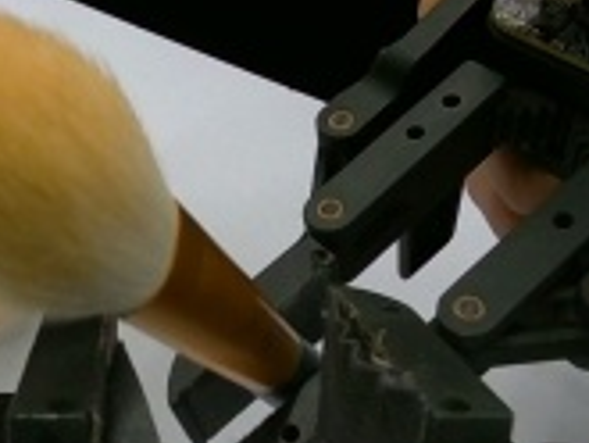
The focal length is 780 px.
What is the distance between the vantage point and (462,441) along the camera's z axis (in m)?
0.073

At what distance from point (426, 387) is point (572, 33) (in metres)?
0.107

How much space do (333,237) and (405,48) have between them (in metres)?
0.044

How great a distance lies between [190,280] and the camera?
0.292ft

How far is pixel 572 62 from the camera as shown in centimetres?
15.9

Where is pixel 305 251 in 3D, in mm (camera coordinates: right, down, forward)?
(2, 6, 157)

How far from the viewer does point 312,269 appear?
0.503ft

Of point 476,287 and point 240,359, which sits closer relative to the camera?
point 240,359

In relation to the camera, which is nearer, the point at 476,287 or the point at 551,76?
the point at 476,287

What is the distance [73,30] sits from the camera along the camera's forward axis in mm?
527

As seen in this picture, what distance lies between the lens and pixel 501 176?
0.187 m

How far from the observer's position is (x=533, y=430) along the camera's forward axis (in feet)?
1.078

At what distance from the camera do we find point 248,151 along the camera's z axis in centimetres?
45.3

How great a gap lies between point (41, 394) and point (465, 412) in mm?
40

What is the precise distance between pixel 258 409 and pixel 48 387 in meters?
0.227

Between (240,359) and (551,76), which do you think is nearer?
(240,359)

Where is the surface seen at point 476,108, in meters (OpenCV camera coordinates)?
(0.035, -0.022, 0.164)
